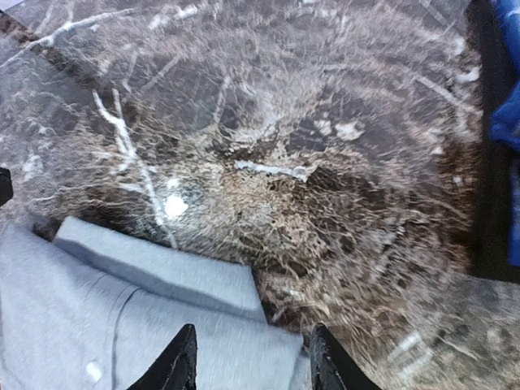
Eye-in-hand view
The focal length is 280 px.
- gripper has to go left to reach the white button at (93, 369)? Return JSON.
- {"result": true}
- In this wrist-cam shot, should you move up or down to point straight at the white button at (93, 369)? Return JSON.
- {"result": "down"}
